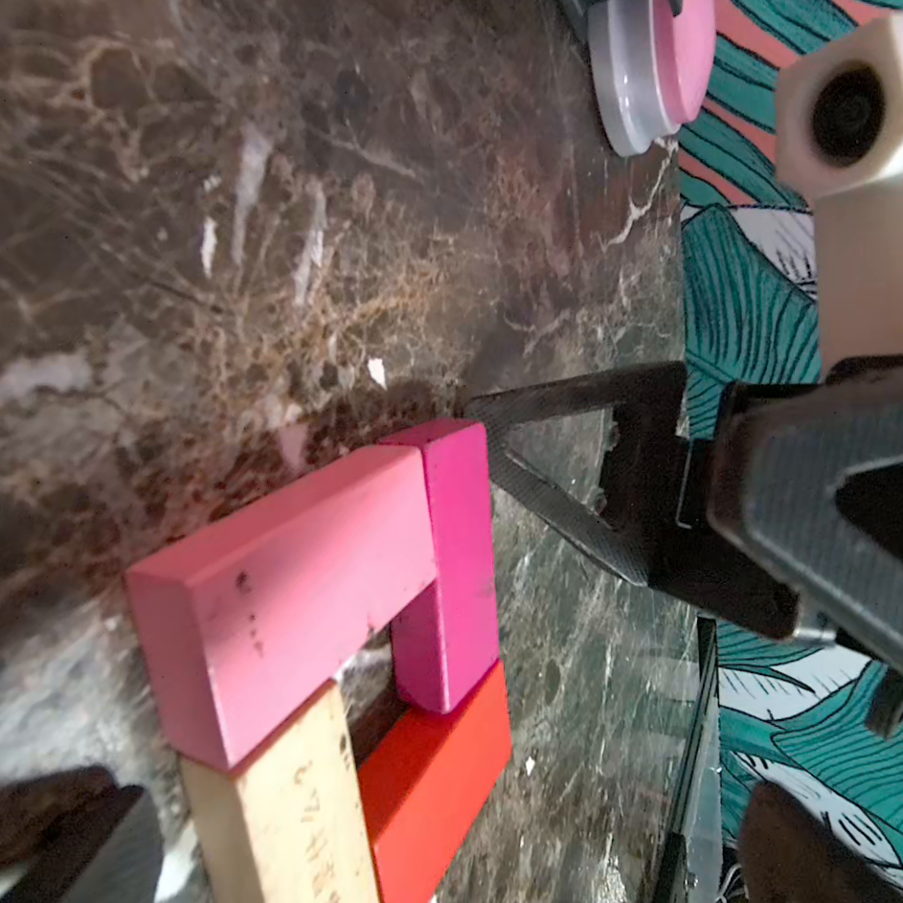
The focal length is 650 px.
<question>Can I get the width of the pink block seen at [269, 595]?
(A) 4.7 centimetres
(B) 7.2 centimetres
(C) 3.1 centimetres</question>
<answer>C</answer>
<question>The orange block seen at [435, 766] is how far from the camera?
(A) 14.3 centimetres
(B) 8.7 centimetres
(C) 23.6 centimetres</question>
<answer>A</answer>
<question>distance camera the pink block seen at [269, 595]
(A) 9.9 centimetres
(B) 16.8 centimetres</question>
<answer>A</answer>
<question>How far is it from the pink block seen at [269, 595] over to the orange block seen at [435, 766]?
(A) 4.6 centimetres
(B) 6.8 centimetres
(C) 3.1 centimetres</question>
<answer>B</answer>
